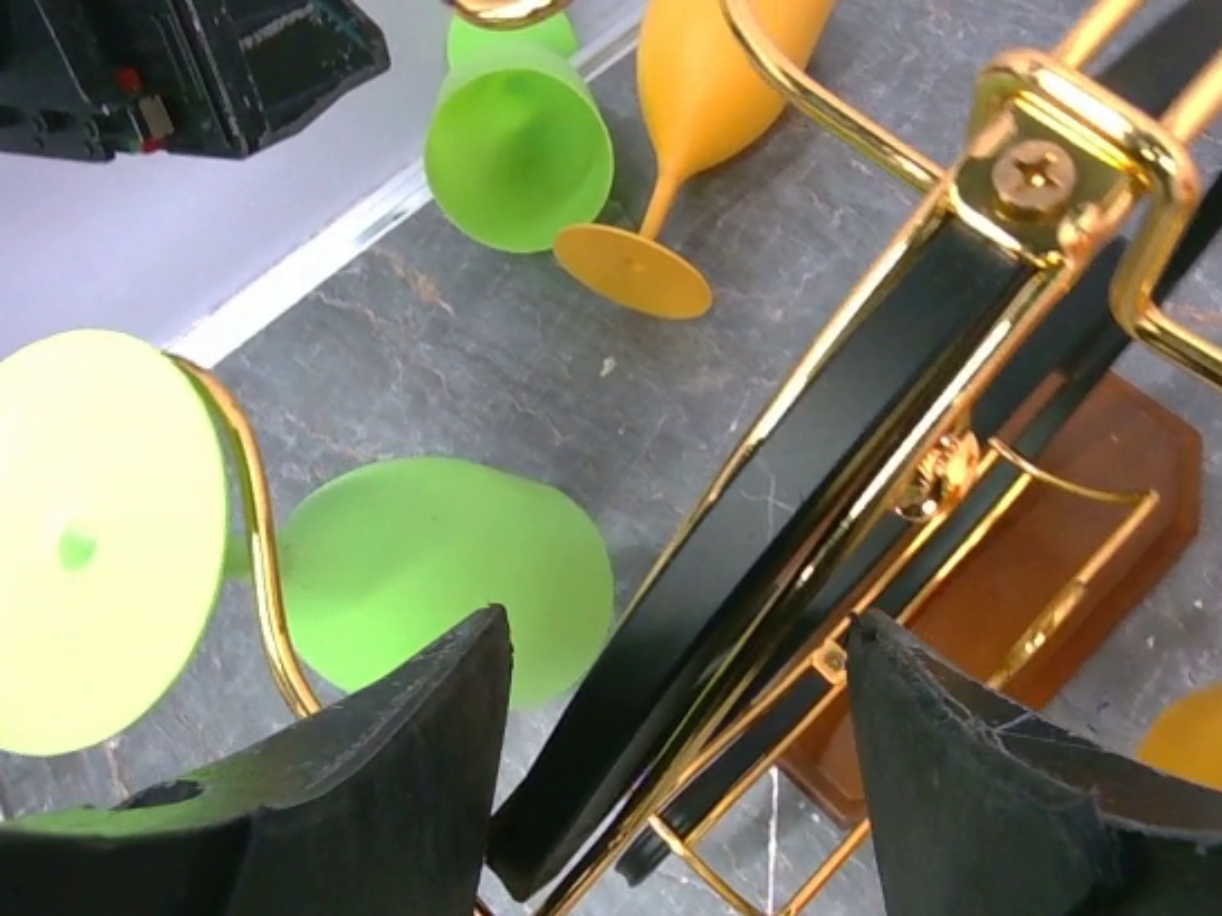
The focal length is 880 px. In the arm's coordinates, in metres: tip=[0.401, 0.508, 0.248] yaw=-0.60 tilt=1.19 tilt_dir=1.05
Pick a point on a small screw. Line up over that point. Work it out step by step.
Small screw: pixel (1033, 177)
Going straight down, the gripper lands at: (778, 737)
Error right in the picture ≈ 0.050 m
Error up in the picture ≈ 0.037 m
Picture right, in the arm's axes = (cos(yaw), sin(yaw)) = (cos(-0.60), sin(-0.60)) = (0.825, -0.565)
Picture up, in the arm's axes = (-sin(yaw), cos(yaw)) = (0.565, 0.825)
Move = error right × picture right + error up × picture up = 0.050 × (0.825, -0.565) + 0.037 × (0.565, 0.825) = (0.062, 0.002) m
New position = tip + move = (0.401, 0.508) + (0.062, 0.002) = (0.463, 0.510) m
Length of the move = √(0.062² + 0.002²) = 0.062 m
Lined up before the move (within 0.02 m)? 0.062 ≥ 0.02, so no
